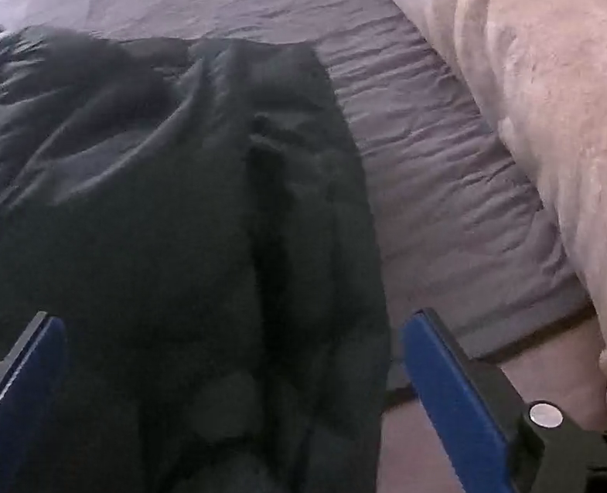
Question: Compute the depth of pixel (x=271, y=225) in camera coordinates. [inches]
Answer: Looks like 7.5 inches.

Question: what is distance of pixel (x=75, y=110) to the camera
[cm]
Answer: It's 18.0 centimeters away.

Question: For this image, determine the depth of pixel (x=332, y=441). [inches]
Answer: It's 6.1 inches away.

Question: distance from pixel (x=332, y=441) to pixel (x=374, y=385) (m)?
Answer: Somewhere around 0.025 meters.

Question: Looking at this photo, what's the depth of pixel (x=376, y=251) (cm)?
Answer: Roughly 19.8 centimeters.

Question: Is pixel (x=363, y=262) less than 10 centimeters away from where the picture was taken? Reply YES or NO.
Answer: NO

